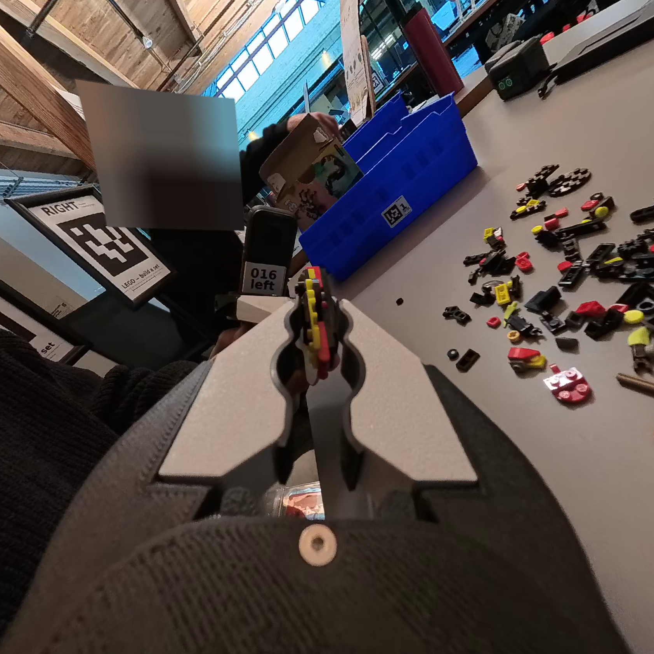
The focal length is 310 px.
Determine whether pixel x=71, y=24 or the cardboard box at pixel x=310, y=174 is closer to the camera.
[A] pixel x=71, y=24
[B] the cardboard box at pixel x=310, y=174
[B] the cardboard box at pixel x=310, y=174
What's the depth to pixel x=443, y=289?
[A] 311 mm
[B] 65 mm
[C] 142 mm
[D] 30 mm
[A] 311 mm
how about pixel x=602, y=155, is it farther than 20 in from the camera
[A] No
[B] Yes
[A] No
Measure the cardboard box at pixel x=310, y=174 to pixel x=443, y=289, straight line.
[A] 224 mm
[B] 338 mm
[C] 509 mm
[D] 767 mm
[B] 338 mm
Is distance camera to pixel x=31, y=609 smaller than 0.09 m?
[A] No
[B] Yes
[B] Yes
